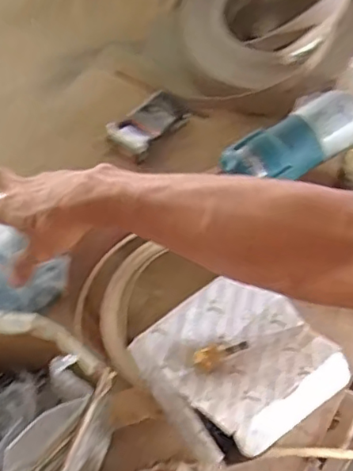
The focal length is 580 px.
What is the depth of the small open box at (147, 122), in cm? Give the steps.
Edge pixels: (117, 148), (175, 98)
Actual size ≈ 9.8 cm
Size in the image = √((175 - 117)² + (148 - 98)²) = 77 px
Depth = focal length × actual size / size in the image = 580 × 9.8 / 77 = 73.8 cm
